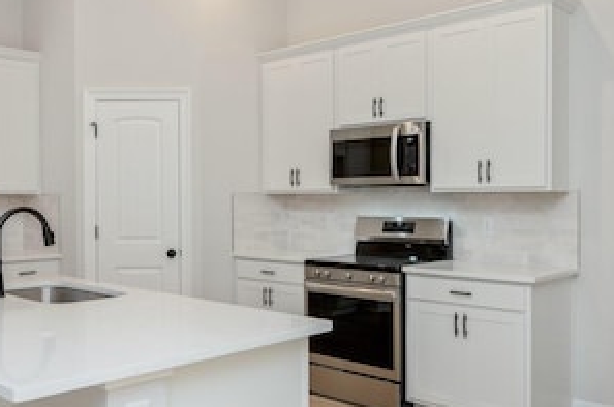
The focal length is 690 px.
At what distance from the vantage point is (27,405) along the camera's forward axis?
2.03 meters

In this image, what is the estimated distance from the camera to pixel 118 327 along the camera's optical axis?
84.9 inches

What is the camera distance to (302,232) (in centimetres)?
534

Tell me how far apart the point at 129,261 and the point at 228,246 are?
730 millimetres

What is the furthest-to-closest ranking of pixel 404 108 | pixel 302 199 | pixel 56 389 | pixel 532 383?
1. pixel 302 199
2. pixel 404 108
3. pixel 532 383
4. pixel 56 389

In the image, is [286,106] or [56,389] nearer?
[56,389]

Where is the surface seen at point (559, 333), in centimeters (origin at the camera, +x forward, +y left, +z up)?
(387, -137, -71)

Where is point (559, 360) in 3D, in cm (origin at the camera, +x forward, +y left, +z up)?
(386, -137, -85)

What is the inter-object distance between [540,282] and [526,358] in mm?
395

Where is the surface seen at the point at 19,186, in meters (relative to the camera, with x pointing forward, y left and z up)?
(4.97, 2.11, 0.12)

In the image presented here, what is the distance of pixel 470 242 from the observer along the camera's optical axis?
4.41 meters

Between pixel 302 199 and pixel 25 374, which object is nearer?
pixel 25 374

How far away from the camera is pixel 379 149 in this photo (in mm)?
4423

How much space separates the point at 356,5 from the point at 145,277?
2475mm

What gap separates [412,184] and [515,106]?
813mm

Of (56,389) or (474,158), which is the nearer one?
(56,389)

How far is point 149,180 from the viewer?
15.8ft

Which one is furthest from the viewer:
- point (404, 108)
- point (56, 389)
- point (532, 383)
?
point (404, 108)

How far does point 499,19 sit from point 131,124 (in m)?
2.51

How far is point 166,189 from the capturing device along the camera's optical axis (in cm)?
482

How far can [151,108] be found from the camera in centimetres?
480

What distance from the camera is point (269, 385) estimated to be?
86.2 inches

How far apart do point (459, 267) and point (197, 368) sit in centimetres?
236
